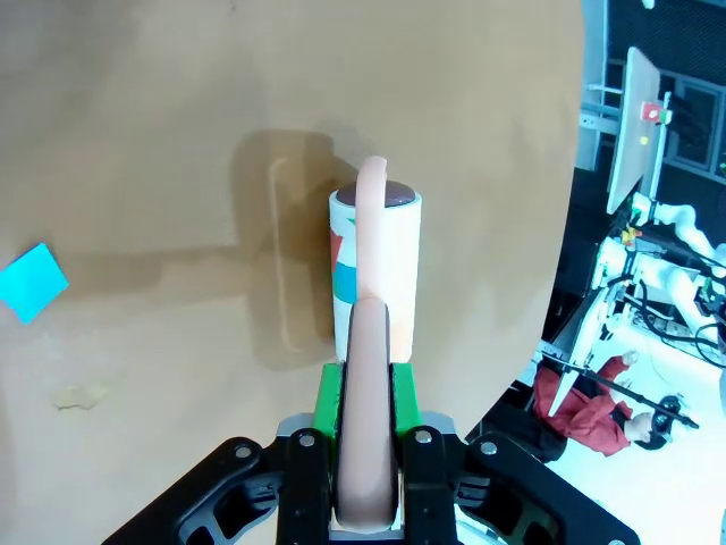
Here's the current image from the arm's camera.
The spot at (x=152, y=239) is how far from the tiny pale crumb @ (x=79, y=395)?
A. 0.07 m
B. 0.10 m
A
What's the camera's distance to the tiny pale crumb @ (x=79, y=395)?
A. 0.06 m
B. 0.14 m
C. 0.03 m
B
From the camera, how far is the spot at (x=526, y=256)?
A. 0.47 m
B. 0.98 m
A
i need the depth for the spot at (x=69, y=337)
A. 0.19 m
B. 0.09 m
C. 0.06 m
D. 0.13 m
D
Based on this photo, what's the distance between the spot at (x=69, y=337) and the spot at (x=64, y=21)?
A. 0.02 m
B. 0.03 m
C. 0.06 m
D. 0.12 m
D
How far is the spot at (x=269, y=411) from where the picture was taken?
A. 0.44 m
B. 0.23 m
B
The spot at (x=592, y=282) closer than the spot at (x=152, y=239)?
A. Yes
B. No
B
